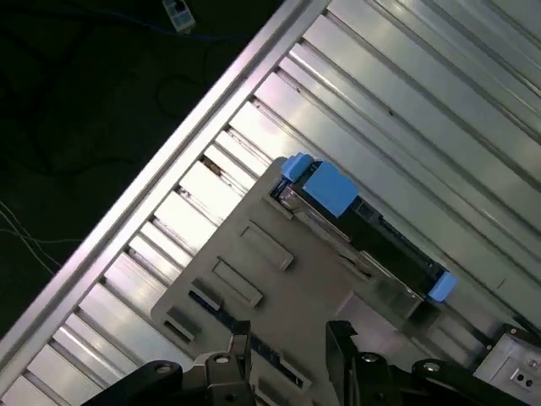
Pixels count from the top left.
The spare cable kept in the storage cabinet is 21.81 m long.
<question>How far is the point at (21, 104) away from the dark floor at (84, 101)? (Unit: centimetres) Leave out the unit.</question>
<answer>21.8</answer>
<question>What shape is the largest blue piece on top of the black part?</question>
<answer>Roughly rectangular</answer>
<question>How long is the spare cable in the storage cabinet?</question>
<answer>The spare cable in the storage cabinet is 21.81 m long.</answer>
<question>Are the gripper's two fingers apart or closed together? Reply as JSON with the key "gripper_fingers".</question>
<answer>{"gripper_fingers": "apart"}</answer>
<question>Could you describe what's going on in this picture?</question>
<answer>A black gripper reaches in from the bottom of the view over a grey plate with slots and raised edges, which holds a black part with blue pieces on it. The plate rests on a shiny, ribbed metal surface. Beyond the surface's edge is a dark area with a few thin cables.</answer>
